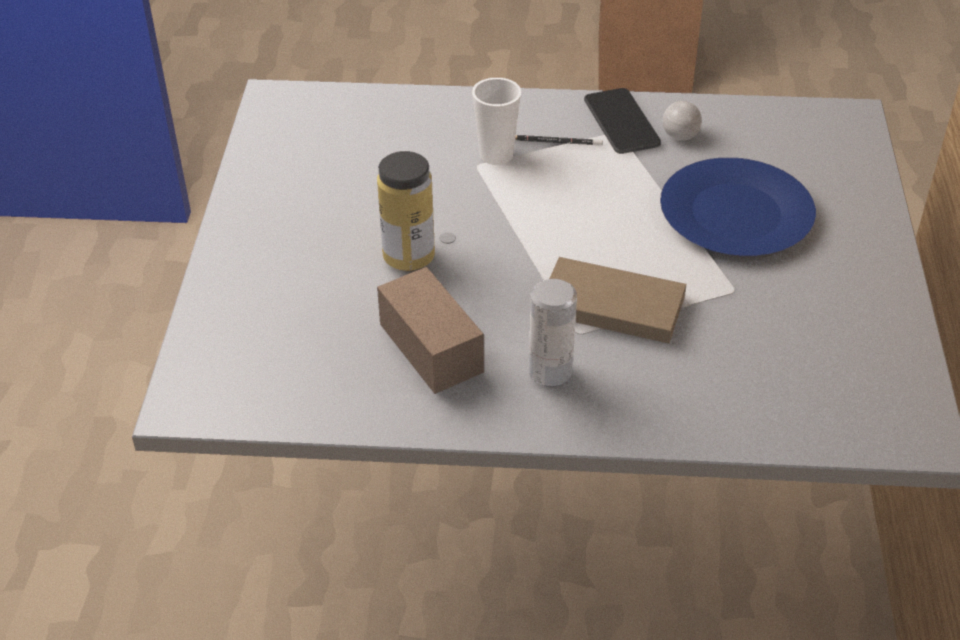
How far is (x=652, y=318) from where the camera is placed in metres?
1.694

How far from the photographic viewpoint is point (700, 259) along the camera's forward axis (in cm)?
180.7

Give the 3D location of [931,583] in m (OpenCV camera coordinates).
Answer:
(0.689, 0.402, 2.092)

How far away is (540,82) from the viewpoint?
11.310 feet

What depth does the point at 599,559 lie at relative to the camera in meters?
2.400

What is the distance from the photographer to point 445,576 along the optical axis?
237.6 centimetres

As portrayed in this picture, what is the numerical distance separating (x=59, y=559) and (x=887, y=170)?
1532 mm

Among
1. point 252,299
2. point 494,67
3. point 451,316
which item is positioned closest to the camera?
point 451,316

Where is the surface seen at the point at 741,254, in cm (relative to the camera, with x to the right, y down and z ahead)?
(34.1, -8.5, 179.0)

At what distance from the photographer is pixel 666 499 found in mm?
2494

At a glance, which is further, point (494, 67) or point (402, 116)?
point (494, 67)

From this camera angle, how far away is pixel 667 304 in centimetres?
171.1

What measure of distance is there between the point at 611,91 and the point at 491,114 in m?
0.267

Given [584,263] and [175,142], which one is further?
[175,142]

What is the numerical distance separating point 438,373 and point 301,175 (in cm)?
46.9

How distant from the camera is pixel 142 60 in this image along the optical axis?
276.1 centimetres

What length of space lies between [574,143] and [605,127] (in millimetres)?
56
